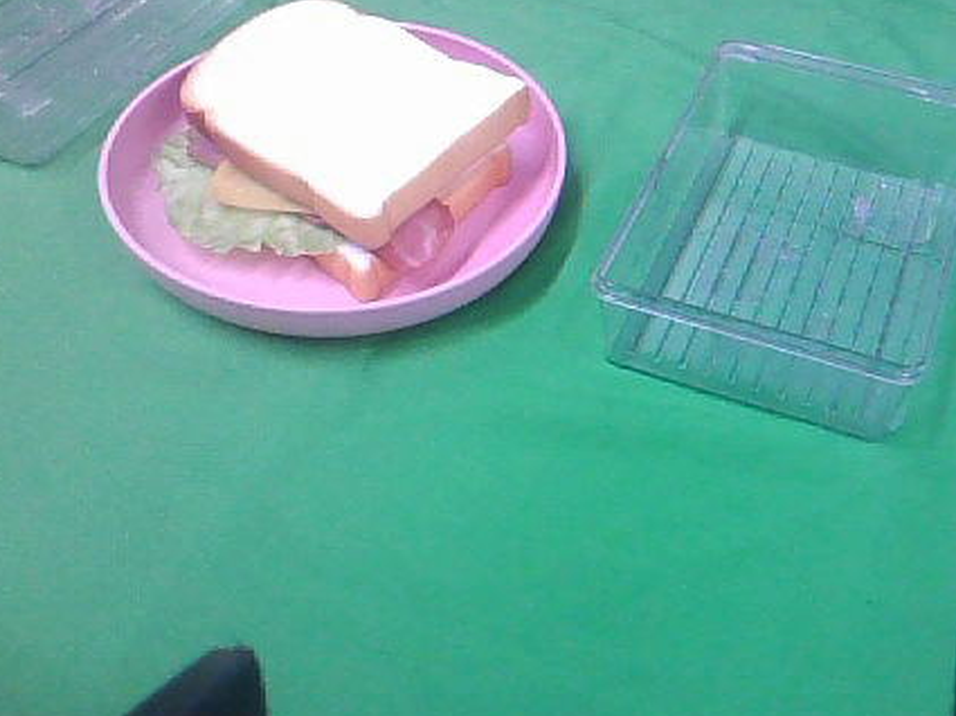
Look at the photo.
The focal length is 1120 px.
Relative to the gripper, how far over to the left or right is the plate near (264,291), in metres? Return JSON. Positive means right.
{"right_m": -0.133}
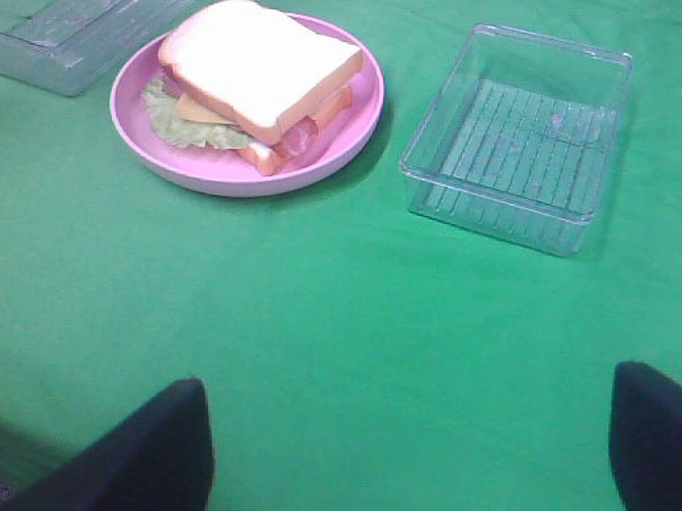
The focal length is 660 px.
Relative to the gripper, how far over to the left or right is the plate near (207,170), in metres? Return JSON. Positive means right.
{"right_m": -0.132}
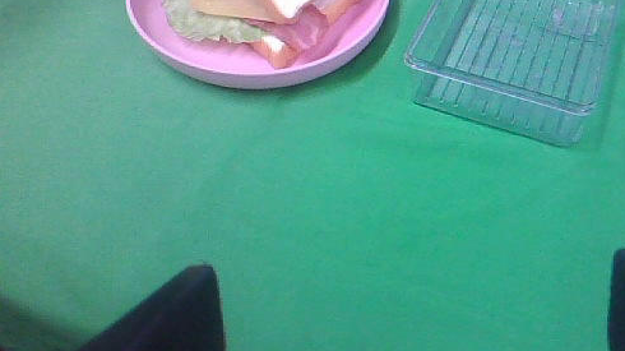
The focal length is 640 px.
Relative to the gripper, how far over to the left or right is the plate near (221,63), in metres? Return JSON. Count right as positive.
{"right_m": -0.131}
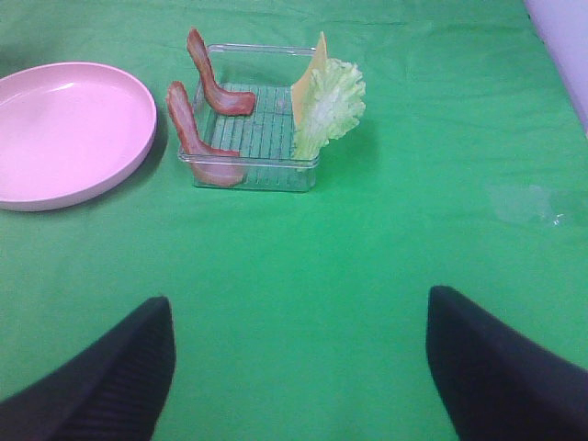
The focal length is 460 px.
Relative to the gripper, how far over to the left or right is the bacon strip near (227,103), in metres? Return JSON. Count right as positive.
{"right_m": -0.067}
